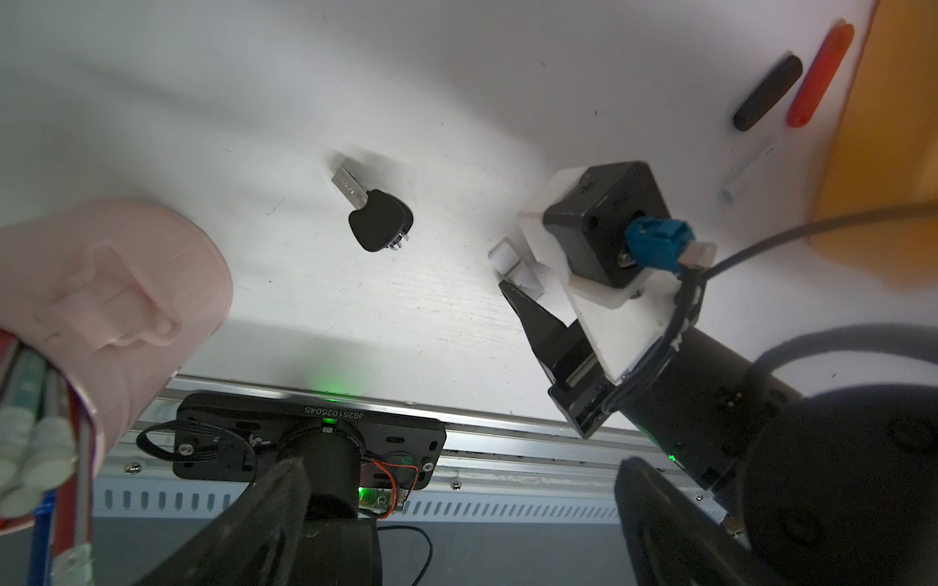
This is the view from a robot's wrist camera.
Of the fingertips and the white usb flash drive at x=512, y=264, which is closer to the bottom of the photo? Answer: the fingertips
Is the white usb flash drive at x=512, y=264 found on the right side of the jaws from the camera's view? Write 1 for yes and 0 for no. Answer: 1
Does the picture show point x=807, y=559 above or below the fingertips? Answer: below
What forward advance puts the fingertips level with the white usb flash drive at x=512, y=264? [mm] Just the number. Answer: 169
